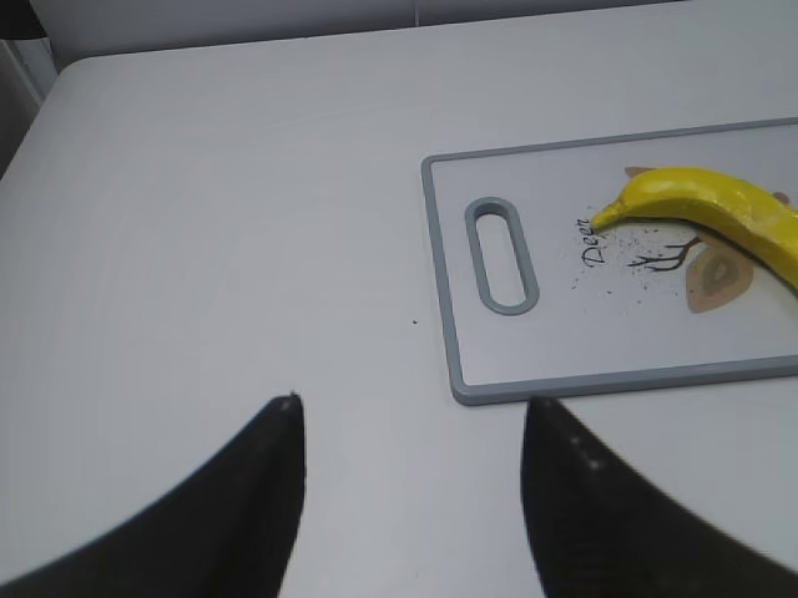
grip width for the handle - 4 centimeters
